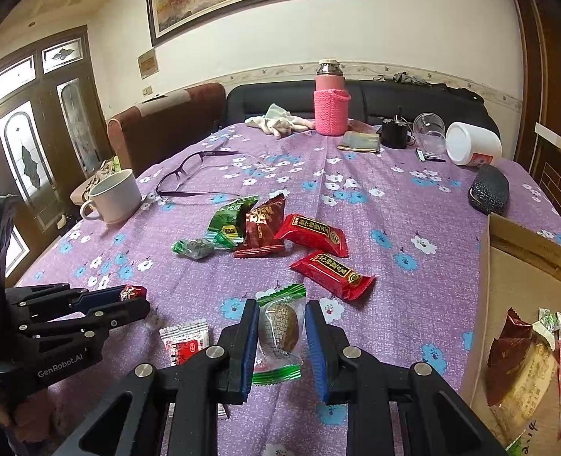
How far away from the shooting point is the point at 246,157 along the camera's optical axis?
18.13 inches

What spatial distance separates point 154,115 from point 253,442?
1557 millimetres

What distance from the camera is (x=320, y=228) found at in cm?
21.9

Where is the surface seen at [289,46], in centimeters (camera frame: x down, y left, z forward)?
(-131.7, -6.4, 134.4)

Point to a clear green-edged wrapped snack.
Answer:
(279, 331)

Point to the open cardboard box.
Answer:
(515, 256)

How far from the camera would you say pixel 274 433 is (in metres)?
0.101

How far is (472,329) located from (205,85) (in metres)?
1.999

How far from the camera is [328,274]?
182mm

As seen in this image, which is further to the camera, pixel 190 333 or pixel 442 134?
pixel 442 134

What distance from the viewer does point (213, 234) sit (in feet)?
0.825

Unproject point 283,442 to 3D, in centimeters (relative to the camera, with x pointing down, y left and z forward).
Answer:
(12.4, -0.2, 9.5)

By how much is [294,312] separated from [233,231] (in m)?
0.141

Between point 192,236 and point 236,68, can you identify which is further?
point 236,68

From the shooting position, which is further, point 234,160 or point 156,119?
point 156,119

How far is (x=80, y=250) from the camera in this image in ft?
0.903

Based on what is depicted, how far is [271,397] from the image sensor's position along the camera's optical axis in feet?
0.398

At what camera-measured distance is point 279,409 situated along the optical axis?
0.375 feet

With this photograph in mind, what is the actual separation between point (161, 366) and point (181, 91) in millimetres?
1734
